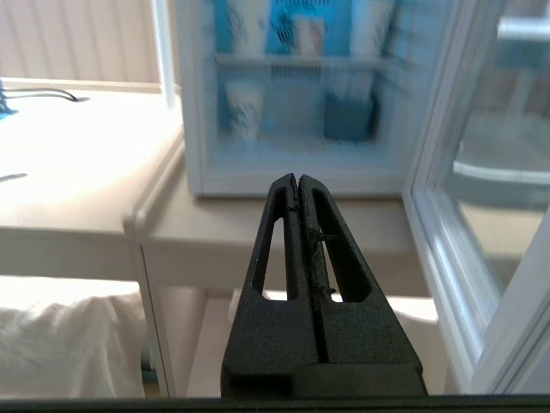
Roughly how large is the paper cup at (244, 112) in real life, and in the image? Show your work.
Physical size ~ 10.3 cm
Edge pixels: (244, 81), (244, 141)
Apparent size = 141 - 81 = 60 px
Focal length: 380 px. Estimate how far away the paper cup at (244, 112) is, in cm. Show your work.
Depth = focal length * physical size / apparent size = 380 * 10.3 / 60 = 65.2 cm
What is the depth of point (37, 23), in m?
1.026
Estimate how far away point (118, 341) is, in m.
0.788
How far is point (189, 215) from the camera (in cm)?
56.0
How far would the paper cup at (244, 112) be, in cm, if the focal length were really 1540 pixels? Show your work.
Depth = focal length * physical size / apparent size = 1540 * 10.3 / 60 = 264.4 cm
